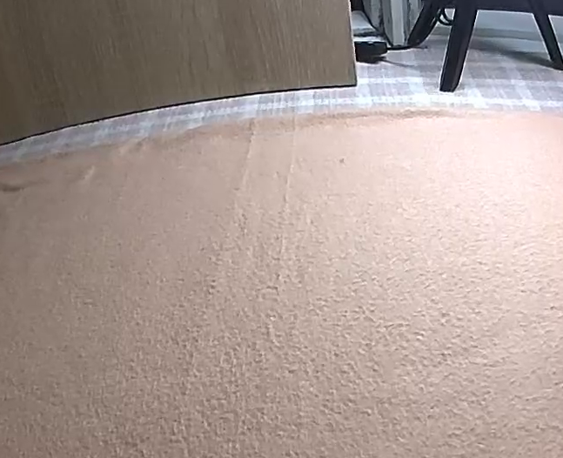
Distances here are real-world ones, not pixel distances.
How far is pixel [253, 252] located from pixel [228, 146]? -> Estimated: 12.7 centimeters.
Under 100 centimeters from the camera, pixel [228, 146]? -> Yes
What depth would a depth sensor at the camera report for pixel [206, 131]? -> Its depth is about 43.9 centimeters.
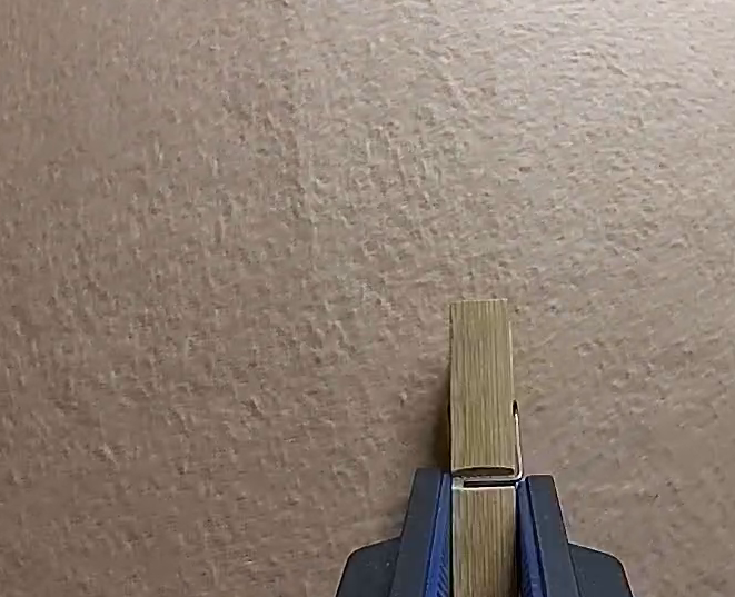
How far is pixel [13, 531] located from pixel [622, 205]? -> Estimated: 15.4 centimeters.
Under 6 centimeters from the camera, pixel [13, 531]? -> No
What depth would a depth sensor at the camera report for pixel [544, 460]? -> Its depth is about 13.3 centimeters.
